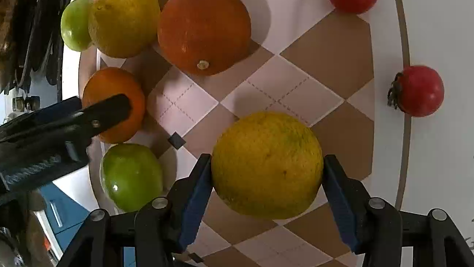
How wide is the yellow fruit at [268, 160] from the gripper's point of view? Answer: Roughly 5.1 cm.
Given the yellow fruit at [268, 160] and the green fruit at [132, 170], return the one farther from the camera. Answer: The green fruit.
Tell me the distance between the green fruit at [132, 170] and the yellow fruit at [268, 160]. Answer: Roughly 11.2 cm.
